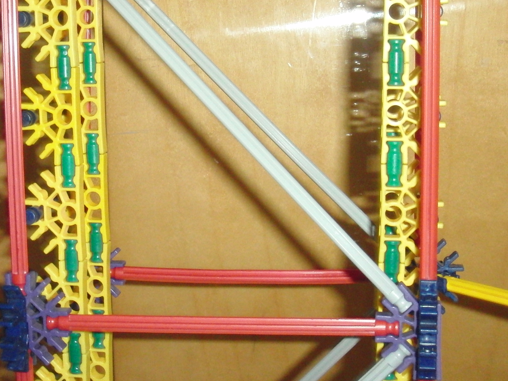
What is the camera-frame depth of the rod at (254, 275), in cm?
42.5
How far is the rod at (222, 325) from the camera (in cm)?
35.4
